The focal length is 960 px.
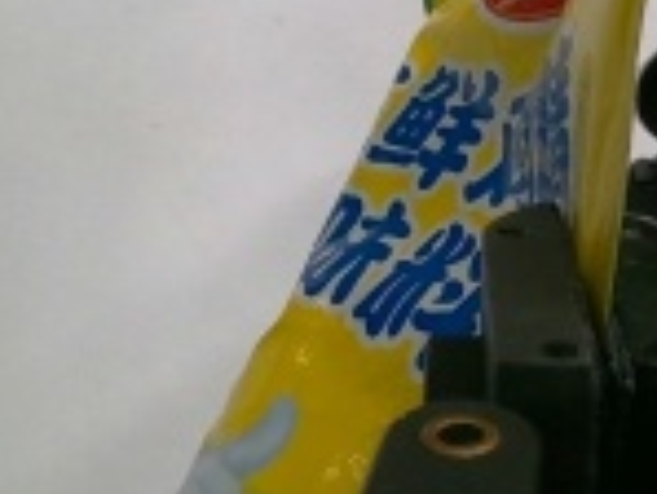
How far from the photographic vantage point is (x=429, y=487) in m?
0.07

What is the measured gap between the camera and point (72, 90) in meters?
0.31

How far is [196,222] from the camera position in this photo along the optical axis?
30.4cm

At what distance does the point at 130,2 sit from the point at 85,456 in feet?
0.50

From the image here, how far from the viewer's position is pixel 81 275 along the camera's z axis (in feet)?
0.93

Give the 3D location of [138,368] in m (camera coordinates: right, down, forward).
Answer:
(-0.051, 0.034, 0.277)

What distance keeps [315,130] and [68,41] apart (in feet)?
0.27

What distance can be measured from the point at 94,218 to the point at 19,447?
70mm

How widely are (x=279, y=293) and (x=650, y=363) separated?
23.0cm

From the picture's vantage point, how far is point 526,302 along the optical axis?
0.296 feet

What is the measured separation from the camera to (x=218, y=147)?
1.049ft

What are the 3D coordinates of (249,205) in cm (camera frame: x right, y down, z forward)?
(-2.4, -1.3, 31.5)

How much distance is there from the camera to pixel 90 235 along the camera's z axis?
0.946 feet

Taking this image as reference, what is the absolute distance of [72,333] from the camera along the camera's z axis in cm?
27.4

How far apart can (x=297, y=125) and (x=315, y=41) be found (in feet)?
0.13

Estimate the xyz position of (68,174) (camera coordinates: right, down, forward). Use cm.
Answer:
(-7.4, -2.1, 29.4)

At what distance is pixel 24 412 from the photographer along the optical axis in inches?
10.22
